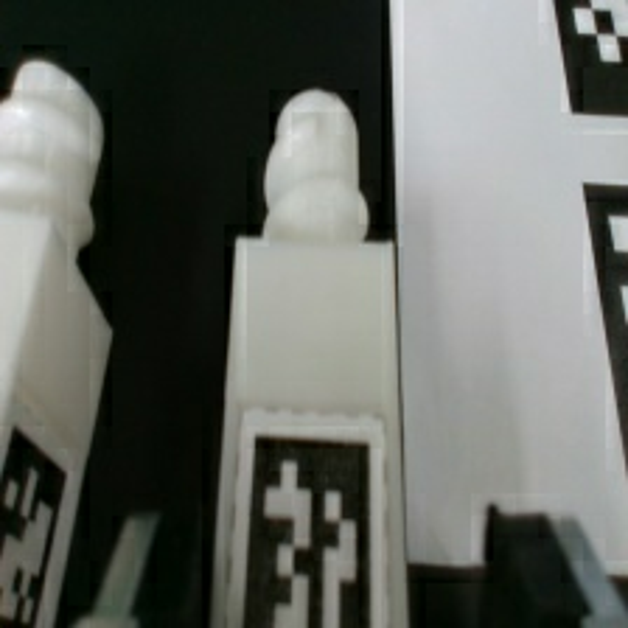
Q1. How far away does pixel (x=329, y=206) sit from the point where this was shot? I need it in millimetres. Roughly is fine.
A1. 89

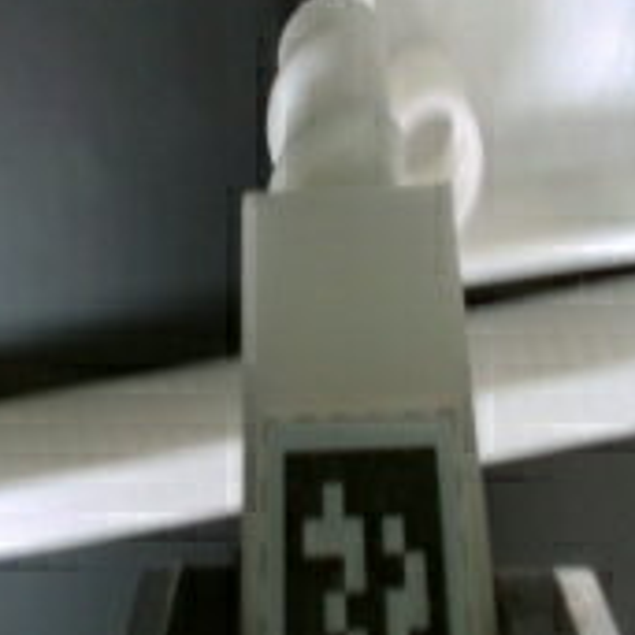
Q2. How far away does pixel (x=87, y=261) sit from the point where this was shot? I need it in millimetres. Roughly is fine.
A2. 223

